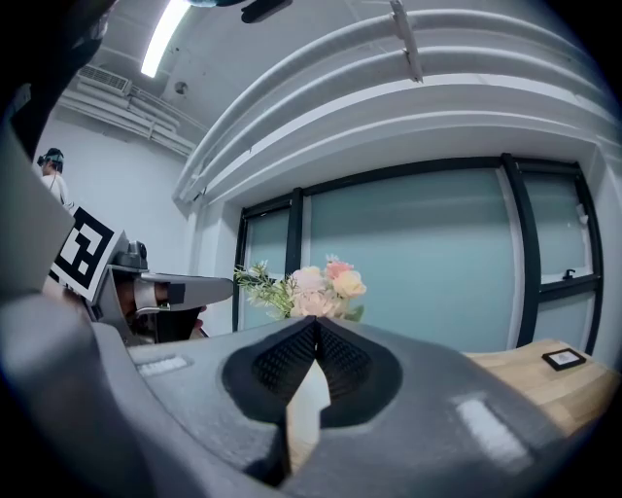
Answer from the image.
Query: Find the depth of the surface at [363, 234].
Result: About 1026 mm.
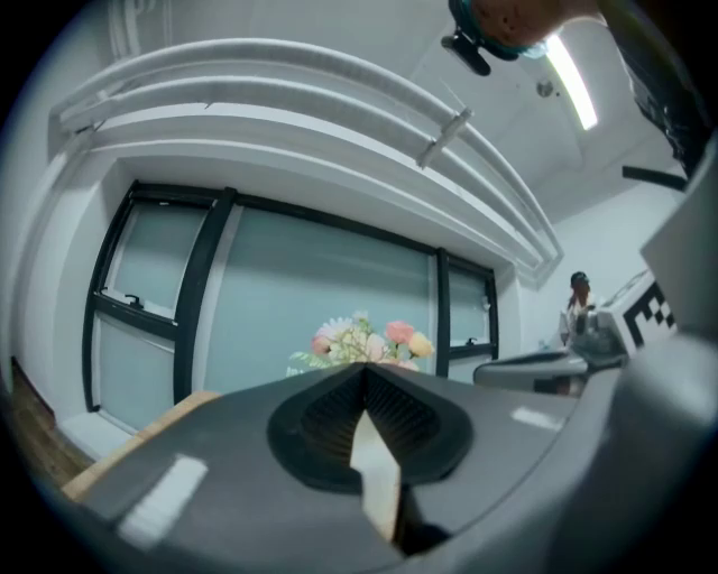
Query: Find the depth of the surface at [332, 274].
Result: About 1102 mm.
